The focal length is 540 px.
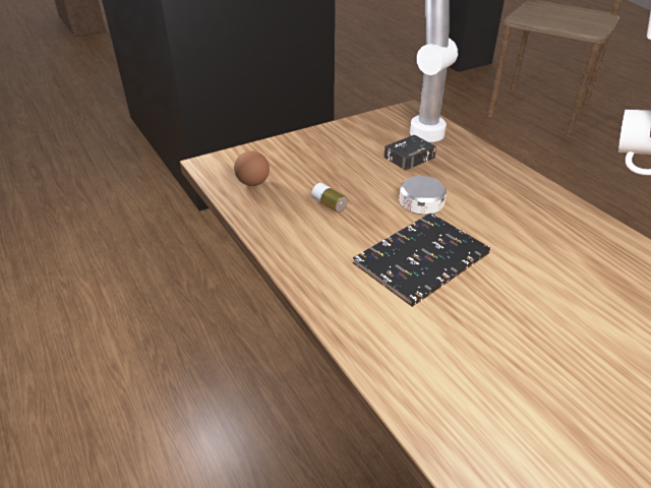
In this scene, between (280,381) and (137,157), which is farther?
(137,157)

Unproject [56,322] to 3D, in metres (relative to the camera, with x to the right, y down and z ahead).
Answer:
(-0.768, 0.226, 1.598)

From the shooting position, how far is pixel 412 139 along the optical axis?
1.146 m

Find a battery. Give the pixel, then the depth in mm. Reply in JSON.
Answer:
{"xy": [330, 197], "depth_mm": 976}

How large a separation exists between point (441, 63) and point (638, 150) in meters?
0.401

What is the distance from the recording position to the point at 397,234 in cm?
92.0

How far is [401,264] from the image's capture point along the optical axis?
2.817ft

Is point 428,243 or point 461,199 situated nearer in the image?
point 428,243

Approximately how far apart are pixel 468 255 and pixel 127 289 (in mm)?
1186

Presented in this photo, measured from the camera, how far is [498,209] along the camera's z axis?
996 millimetres

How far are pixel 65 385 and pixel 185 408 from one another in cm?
32.5

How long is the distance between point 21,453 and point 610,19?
2.719m

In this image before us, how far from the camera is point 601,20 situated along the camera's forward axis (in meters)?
2.379

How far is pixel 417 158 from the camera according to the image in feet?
3.624

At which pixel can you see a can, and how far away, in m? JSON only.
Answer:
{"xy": [422, 195], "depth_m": 0.970}

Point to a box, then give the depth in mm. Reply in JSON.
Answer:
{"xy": [410, 151], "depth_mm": 1106}

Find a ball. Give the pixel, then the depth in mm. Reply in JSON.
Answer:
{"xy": [251, 168], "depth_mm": 1010}

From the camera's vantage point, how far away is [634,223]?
1.969 metres

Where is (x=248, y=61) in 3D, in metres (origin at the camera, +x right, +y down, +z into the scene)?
(-0.250, -0.598, 1.796)

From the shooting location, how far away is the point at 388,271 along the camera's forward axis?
0.846 meters

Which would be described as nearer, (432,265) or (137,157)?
(432,265)
